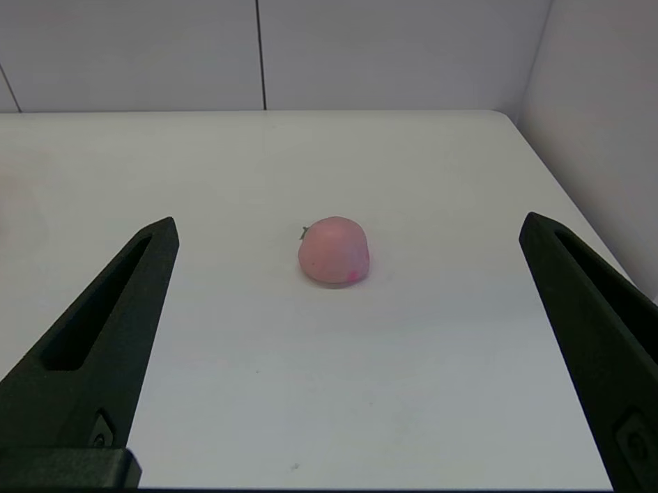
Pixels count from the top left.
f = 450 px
Need the closer of pixel (98, 118) and the counter at pixel (278, 385) to the camera.
the counter at pixel (278, 385)
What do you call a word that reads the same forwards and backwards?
A palindrome
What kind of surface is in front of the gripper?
A plain white tabletop
Camera distance of the peach at pixel (334, 251)?
0.382 metres
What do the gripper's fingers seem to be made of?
Dark plastic, by the look of it
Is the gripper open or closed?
The gripper is open, with its two fingers spread wide apart.
What's the depth to pixel (574, 294)?
0.100 metres
